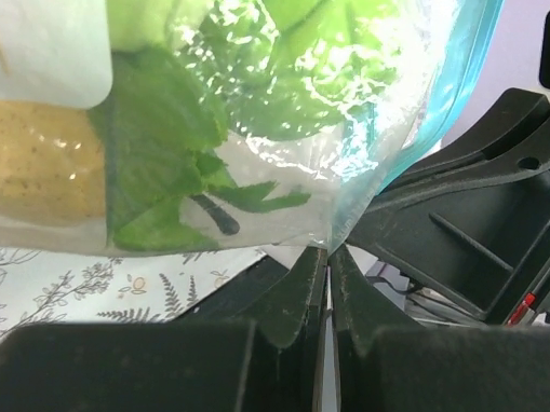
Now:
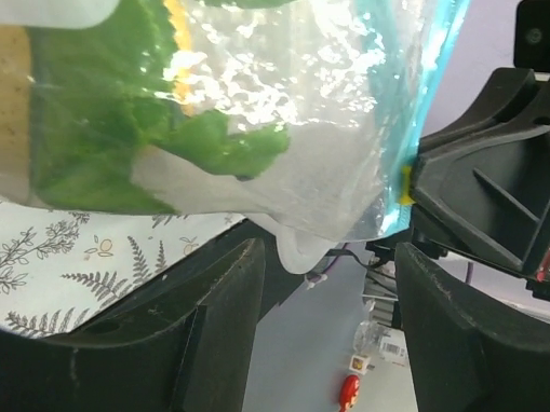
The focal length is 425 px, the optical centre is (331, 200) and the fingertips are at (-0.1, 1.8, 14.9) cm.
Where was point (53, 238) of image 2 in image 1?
[89, 280]
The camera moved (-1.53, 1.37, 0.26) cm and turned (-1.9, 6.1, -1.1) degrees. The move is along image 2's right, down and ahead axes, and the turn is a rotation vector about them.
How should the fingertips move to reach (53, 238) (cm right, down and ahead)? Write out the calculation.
In image 1: (89, 280)
Lens distortion: small
Without the rotation = (89, 280) rotated by (1.9, -6.1, 1.1) degrees = (25, 265)
Parallax in x = 25 - 53 = -28 px
Pixels from centre = 25 - 331 = -306 px
Depth = (focal length * move right - pixels from centre * move ahead) / parallax = (425 * (-1.53) - (-306) * 0.26) / (-28) = (-650.25 - (-79.56)) / (-28) = -570.69 / (-28) = 20.4 cm
Right of the camera: about -13.5 cm
Down from the camera: about 1.9 cm
From the fingertips = (right, down, depth) - fingertips = (-13.5, 1.9, 20.4) - (-0.1, 1.8, 14.9) = (-13.4, 0.1, 5.5) cm
Would the fingertips close on that exact spot? no
